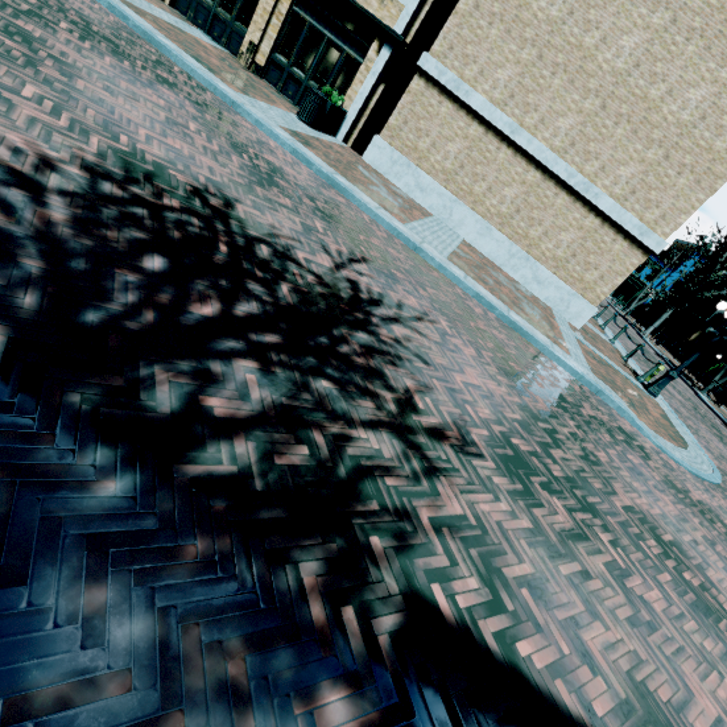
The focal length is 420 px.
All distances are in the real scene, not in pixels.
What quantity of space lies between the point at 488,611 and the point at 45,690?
231 cm

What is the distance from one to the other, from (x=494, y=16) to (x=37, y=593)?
51.7 ft

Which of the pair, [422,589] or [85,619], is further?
[422,589]

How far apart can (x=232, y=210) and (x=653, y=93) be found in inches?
506

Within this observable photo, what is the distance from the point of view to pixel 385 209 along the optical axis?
10121 mm

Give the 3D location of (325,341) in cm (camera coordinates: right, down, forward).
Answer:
(-36, -21, 405)

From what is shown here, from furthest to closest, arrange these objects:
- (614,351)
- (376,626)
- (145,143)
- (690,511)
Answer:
1. (614,351)
2. (690,511)
3. (145,143)
4. (376,626)

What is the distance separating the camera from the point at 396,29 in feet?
41.5

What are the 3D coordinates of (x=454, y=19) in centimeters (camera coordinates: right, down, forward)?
(268, -1005, 1227)

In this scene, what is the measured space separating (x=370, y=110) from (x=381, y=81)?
2.92 ft

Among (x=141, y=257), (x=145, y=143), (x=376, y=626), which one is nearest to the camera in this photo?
(x=376, y=626)

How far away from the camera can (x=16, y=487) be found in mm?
1752

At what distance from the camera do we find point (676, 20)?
1085cm

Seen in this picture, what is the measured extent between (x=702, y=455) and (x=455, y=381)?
9706 mm

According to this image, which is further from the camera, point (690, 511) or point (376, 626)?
point (690, 511)

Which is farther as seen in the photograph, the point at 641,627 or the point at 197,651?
the point at 641,627

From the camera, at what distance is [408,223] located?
1027cm

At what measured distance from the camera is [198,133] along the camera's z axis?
6.51 metres

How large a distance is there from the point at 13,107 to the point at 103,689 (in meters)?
4.86

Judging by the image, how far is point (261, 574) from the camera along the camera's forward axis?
205cm

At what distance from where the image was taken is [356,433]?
3273 mm

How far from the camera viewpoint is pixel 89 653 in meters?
1.50

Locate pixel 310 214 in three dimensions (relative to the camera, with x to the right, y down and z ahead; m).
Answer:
(-0.83, -2.38, 6.77)
